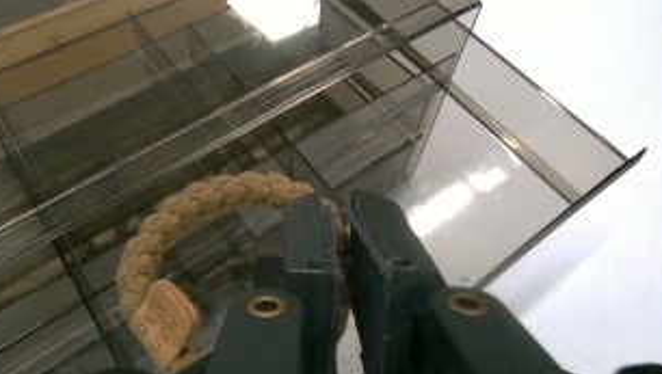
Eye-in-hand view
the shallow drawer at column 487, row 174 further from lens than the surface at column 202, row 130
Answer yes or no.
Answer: yes
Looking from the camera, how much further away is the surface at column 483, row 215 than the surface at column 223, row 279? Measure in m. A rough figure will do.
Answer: 0.05
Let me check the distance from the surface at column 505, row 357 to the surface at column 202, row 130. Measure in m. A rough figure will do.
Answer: 0.09
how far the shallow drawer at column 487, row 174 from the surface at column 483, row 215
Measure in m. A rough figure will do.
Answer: 0.03
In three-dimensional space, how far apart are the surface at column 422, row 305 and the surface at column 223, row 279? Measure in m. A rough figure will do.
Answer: 0.13
